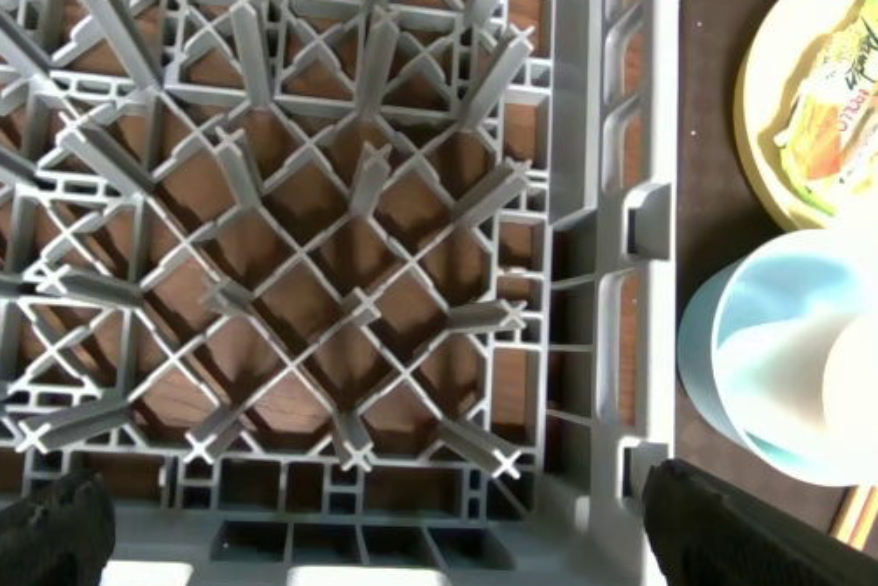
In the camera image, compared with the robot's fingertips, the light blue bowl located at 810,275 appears higher.
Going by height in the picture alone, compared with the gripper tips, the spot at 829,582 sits lower.
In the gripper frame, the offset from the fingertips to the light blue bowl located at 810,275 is 22.7 cm to the right, 4.8 cm down and 19.5 cm forward.
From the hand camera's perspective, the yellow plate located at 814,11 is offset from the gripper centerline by 7.5 cm up.
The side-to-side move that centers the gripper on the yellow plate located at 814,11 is 24.9 cm to the right.
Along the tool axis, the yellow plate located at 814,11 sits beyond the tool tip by 28.5 cm.
